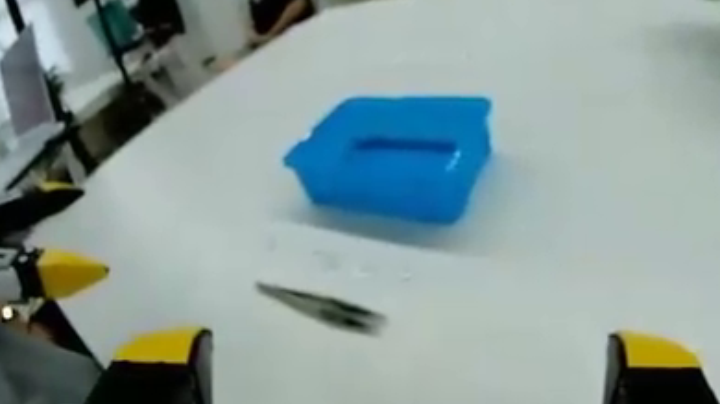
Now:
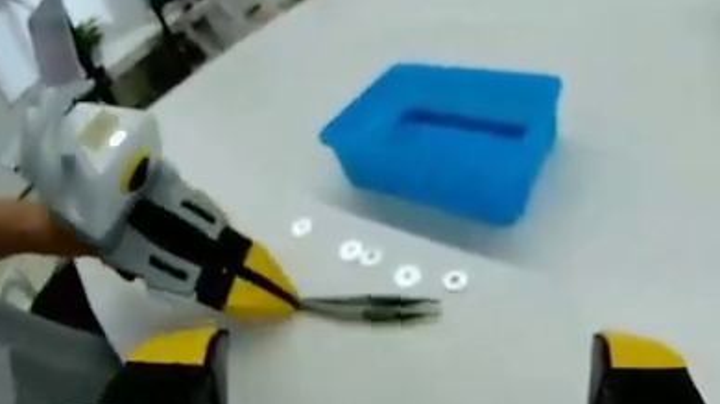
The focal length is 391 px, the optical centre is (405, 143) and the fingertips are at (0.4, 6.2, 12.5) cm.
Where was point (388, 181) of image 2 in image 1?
[345, 197]
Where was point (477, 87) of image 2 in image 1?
[420, 113]
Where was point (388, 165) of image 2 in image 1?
[344, 183]
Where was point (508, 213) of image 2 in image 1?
[450, 214]
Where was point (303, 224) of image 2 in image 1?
[270, 240]
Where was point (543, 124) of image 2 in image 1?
[477, 139]
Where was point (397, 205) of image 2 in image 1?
[354, 217]
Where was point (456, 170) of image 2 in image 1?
[402, 178]
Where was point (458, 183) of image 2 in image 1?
[405, 191]
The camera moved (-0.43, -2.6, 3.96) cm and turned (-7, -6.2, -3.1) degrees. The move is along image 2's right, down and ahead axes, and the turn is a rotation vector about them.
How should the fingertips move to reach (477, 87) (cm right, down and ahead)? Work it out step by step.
In image 1: (420, 113)
Lens distortion: small
Without the rotation = (420, 113) rotated by (7, 6.2, 3.1) degrees = (466, 66)
Disparity in y = 66 - 87 = -21 px
Pixels from centre = 66 - 143 = -77 px
Depth = (focal length × move down - pixels from centre × move ahead) / disparity = (391 × (-2.6) - (-77) × 3.96) / (-21) = (-1016.6 - (-304.92)) / (-21) = -711.68 / (-21) = 33.9 cm
Right of the camera = (x - centre x) × depth / focal length = (477 - 405) × 33.9 / 391 = 6.2 cm
Down from the camera = (y - centre y) × depth / focal length = (87 - 143) × 33.9 / 391 = -4.9 cm
Offset = (right, down, depth) - fingertips = (6.2, -4.9, 33.9) - (0.4, 6.2, 12.5) = (5.8, -11.1, 21.4) cm
Between the fingers? no
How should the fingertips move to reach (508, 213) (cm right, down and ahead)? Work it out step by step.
In image 1: (450, 214)
Lens distortion: small
Without the rotation = (450, 214) rotated by (7, 6.2, 3.1) degrees = (490, 170)
Disparity in y = 170 - 213 = -43 px
Pixels from centre = 170 - 143 = 27 px
Depth = (focal length × move down - pixels from centre × move ahead) / disparity = (391 × (-2.6) - 27 × 3.96) / (-43) = (-1016.6 - 106.92) / (-43) = -1123.52 / (-43) = 26.1 cm
Right of the camera ≈ 7.0 cm
Down from the camera ≈ 4.8 cm
Offset = (right, down, depth) - fingertips = (7.0, 4.8, 26.1) - (0.4, 6.2, 12.5) = (6.6, -1.4, 13.6) cm
Between the fingers? no
